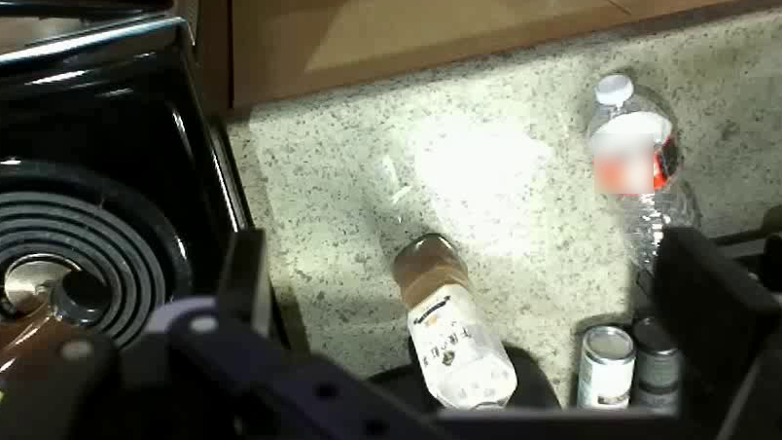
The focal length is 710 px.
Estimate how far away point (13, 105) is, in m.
0.50
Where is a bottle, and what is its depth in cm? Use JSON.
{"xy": [459, 349], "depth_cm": 56.4}
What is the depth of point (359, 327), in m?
0.72
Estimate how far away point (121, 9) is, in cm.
53.5
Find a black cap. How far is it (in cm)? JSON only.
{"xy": [79, 294], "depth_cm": 57.7}
